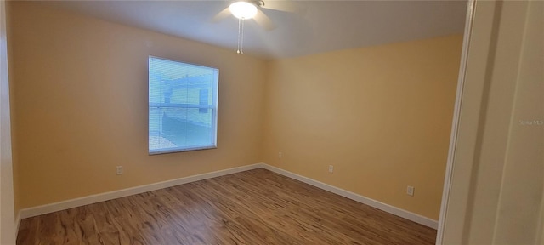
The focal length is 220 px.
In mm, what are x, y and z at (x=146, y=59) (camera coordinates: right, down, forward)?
(-1668, -843, 2936)

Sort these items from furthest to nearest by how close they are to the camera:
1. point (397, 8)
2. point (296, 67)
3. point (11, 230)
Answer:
point (296, 67) > point (397, 8) > point (11, 230)

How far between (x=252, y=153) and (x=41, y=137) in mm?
2946

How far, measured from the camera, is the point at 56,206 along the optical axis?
8.07ft

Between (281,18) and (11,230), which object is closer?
(11,230)

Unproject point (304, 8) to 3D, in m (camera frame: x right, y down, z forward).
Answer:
(0.31, -1.08, 2.09)

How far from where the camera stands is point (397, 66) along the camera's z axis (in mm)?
2773

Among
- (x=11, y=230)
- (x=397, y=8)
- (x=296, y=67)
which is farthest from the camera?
(x=296, y=67)

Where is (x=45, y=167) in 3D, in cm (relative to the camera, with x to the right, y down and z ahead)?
(-244, 48, 238)

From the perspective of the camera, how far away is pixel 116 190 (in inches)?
112

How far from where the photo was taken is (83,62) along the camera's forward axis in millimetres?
2498

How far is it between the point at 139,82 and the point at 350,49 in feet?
9.65

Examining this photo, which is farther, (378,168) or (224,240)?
(378,168)

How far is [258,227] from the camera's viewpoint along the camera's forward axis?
2346mm

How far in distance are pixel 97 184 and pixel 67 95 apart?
1.10 metres

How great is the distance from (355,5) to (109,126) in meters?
3.07

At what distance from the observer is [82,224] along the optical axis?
2.25m

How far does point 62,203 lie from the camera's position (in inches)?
98.3

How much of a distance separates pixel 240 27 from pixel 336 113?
185 cm

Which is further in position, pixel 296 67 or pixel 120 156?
pixel 296 67

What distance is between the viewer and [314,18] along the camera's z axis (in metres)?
2.29

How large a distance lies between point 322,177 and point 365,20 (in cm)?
236

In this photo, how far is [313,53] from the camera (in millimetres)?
3555
